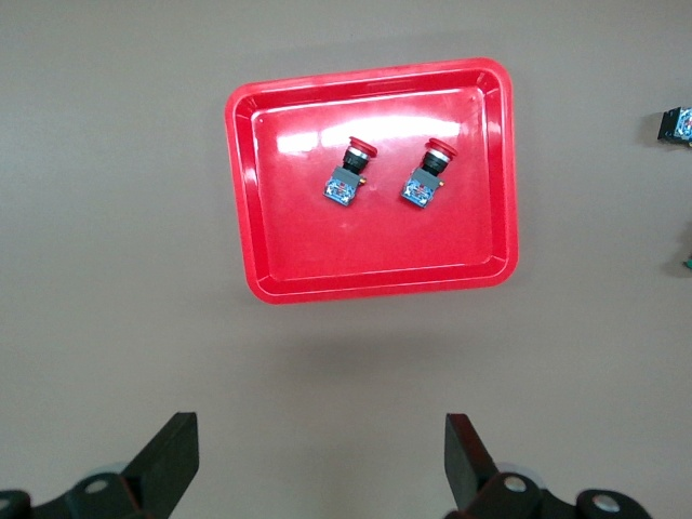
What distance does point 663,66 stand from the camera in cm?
48.8

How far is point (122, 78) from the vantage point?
1.669 feet

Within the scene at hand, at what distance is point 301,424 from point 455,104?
46.2 centimetres

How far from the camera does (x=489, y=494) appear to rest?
101mm

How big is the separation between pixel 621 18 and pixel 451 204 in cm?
28.5

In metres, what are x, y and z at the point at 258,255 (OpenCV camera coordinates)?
(-0.112, -0.011, 0.520)

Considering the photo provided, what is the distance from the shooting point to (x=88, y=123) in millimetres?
519

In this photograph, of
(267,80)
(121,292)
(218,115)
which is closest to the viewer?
(267,80)

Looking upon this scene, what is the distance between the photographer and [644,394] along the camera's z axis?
0.552 m

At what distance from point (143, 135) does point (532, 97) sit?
0.478m

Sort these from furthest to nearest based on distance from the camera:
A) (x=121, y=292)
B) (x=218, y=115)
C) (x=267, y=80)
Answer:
(x=121, y=292) > (x=218, y=115) > (x=267, y=80)

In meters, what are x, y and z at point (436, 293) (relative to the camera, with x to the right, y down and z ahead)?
(0.112, 0.038, 0.540)

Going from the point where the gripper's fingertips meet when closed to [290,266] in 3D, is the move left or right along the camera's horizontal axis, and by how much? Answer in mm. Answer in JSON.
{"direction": "left", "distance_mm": 65}

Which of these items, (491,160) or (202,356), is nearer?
(491,160)

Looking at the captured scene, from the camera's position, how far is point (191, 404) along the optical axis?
57.6 centimetres

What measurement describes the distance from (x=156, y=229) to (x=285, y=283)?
0.597 ft

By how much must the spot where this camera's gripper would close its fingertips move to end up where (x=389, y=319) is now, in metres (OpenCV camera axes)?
(0.063, 0.010, 0.383)

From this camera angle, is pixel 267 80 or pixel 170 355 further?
pixel 170 355

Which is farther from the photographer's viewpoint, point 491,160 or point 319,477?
point 319,477

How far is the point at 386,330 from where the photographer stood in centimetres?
55.0

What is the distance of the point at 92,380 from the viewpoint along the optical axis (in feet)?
1.887

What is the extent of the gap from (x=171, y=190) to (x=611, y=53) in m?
0.556

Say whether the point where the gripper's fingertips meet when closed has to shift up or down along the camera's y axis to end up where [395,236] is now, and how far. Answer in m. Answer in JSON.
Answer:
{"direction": "up", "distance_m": 0.097}

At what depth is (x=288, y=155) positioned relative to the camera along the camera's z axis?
1.694 ft

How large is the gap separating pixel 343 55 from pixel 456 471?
0.483 meters

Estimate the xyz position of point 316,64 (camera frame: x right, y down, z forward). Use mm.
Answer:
(-40, -239, 499)

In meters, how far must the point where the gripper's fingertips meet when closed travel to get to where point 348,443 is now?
0.454
